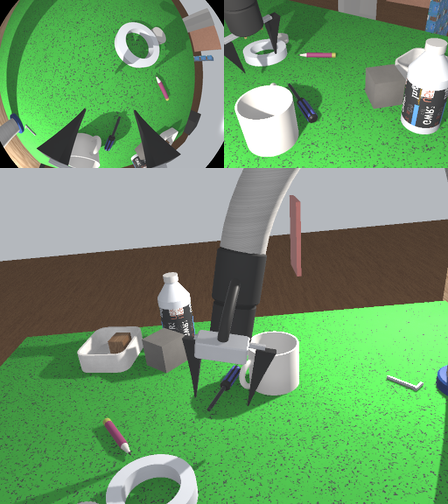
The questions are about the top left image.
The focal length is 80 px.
Along where the gripper points, the separation between its tips and the marker is 8.2 centimeters.
From the fingertips, the distance to the tray comes to 31.1 centimeters.
The gripper is lined up with the marker once it moves 14.7 centimeters to the right and 0.1 centimeters up.
The approach depth from the fingertips to the roll of tape is about 6.5 centimeters.
In the gripper's camera frame, the direction toward the roll of tape is up.
